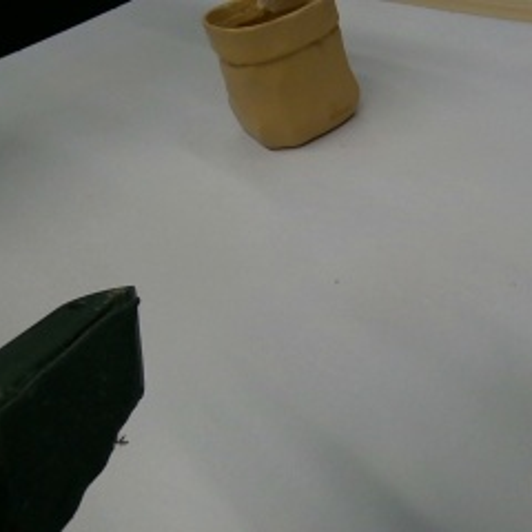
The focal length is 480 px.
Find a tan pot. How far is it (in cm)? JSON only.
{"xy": [293, 91], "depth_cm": 28.1}
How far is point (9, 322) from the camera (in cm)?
24.8
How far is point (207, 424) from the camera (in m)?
0.19
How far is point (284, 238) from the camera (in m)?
0.25
